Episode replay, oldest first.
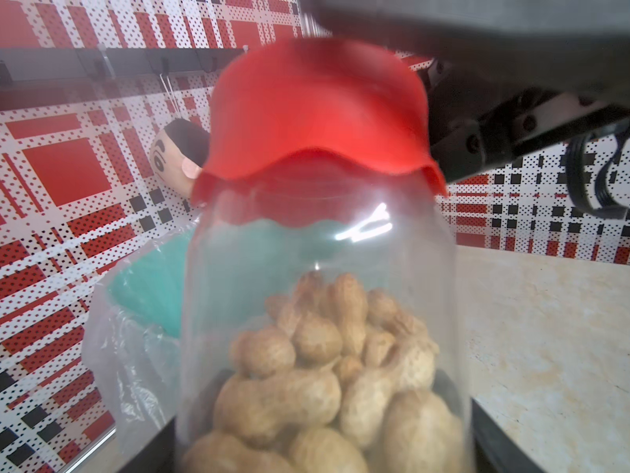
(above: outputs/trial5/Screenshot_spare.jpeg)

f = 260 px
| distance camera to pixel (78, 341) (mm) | 422 |
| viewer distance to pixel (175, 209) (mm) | 504 |
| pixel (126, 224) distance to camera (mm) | 448 |
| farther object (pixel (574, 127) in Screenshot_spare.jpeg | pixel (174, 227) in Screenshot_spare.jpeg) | pixel (174, 227) in Screenshot_spare.jpeg |
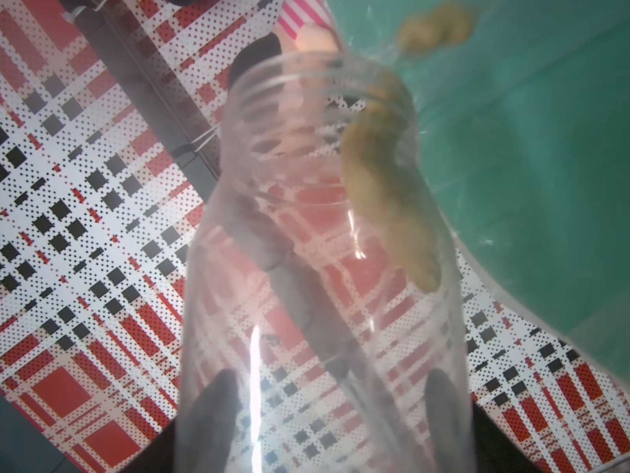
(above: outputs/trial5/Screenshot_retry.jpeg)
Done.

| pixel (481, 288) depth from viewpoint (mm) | 408 |
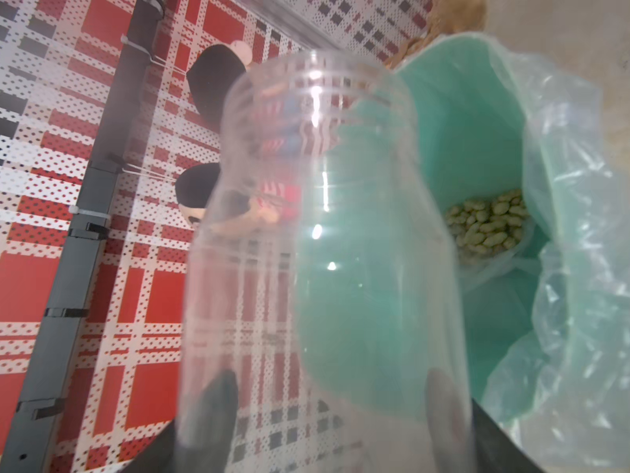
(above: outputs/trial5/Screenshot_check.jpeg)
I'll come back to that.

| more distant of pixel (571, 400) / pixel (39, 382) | pixel (39, 382) |
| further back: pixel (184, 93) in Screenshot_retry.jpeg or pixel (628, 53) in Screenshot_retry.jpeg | pixel (184, 93) in Screenshot_retry.jpeg |
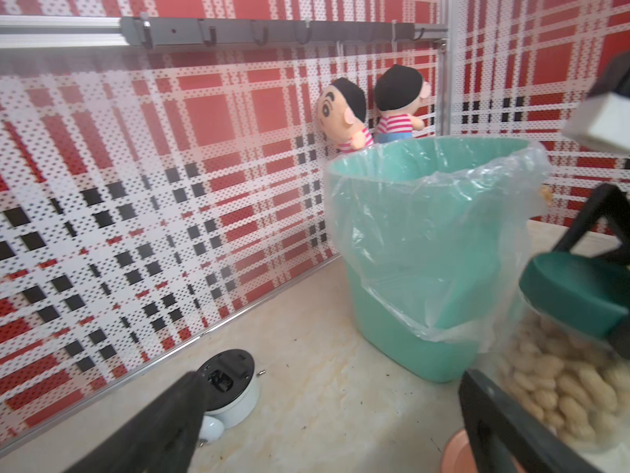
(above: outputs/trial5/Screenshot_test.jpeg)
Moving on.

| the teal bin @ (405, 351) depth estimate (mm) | 351 |
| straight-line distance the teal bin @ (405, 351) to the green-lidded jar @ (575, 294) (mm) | 226 |
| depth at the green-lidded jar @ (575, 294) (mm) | 158 |
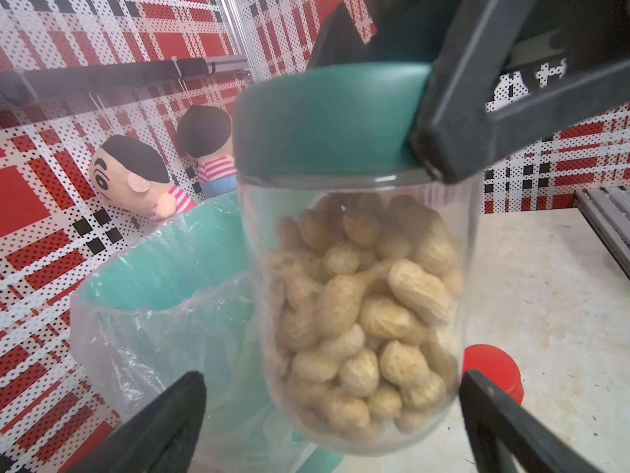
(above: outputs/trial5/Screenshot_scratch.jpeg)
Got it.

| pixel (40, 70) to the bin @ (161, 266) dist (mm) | 300 |
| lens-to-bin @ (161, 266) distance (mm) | 316 |
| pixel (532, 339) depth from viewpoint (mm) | 340 |
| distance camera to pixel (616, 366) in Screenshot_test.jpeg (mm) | 155 |
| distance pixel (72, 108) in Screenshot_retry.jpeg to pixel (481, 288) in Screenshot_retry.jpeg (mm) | 627 |
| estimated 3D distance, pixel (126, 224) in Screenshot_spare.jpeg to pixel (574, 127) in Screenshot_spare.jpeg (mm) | 535 |
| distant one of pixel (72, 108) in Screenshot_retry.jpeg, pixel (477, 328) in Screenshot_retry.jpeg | pixel (477, 328) in Screenshot_retry.jpeg |
